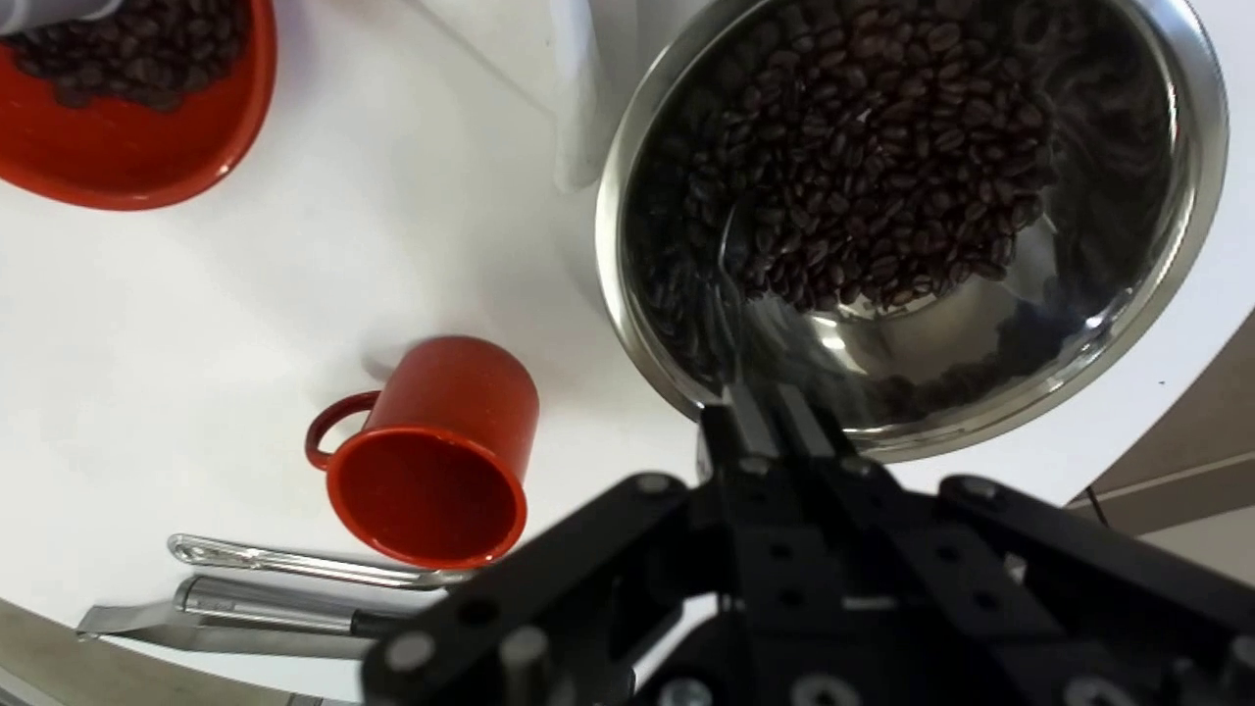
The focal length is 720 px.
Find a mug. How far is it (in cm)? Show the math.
Location: (466, 386)
Opposite edges: (348, 530), (537, 392)
Span in pixels = √((537 − 348)² + (530 − 392)²) = 234 px
Actual span ≈ 10.9 cm
Distance from the camera = focal length × actual span / span in pixels = 720 × 10.9 / 234 = 33.5 cm
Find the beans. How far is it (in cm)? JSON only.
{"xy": [882, 158], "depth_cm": 28.0}
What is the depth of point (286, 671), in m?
0.542
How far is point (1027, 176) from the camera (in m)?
0.270
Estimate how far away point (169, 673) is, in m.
2.083
